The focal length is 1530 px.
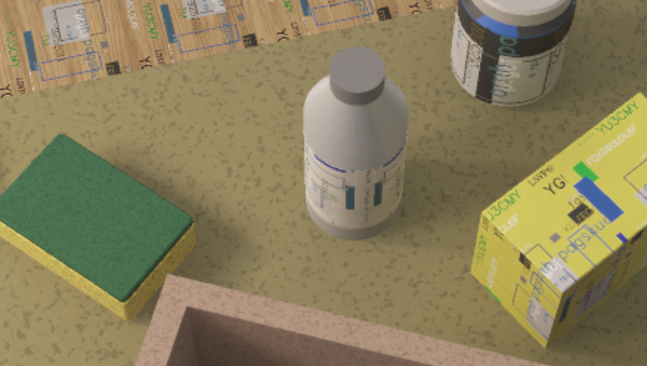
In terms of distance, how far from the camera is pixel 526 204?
858 millimetres

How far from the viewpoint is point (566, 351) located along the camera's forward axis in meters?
0.90

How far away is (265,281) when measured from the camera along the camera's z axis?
0.92 metres

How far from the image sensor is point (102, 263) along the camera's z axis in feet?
2.92

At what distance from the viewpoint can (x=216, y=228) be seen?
0.94 metres

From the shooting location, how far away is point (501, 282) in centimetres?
89.2
